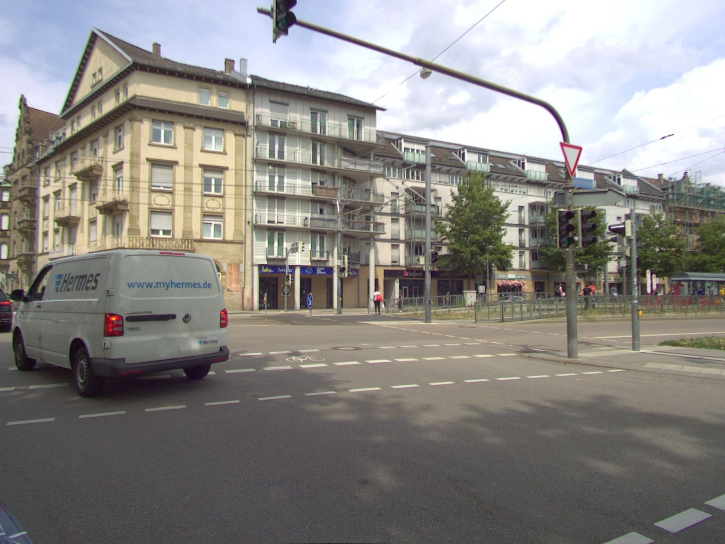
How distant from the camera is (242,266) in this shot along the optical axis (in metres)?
37.0

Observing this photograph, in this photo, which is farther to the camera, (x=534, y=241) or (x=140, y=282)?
(x=534, y=241)

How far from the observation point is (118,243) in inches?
1394

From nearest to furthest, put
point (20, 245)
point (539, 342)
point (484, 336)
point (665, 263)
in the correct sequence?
point (539, 342) < point (484, 336) < point (20, 245) < point (665, 263)

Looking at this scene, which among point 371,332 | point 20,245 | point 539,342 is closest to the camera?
point 539,342

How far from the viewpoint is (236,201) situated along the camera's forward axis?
3701 cm

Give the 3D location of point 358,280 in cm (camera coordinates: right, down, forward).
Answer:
(-49, 83, 4640)

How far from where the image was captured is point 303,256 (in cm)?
3981

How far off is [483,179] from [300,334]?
1390 inches

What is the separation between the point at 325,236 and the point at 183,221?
40.7 feet

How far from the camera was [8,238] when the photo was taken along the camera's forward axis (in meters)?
54.6

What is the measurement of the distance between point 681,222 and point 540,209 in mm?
28860

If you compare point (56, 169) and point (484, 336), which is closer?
point (484, 336)

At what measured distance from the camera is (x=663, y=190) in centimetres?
7182

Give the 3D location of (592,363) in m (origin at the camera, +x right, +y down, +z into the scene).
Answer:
(4.83, 1.87, 9.81)

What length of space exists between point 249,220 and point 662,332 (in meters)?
29.2

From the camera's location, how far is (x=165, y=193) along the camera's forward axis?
115 ft

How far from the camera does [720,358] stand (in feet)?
34.3

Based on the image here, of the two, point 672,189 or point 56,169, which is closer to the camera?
point 56,169

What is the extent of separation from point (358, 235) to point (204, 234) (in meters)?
13.6

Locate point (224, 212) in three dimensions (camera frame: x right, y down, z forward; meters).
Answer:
(-11.33, -4.71, 36.63)

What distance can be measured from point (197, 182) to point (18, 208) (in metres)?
29.0

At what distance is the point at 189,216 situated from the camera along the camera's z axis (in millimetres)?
35318
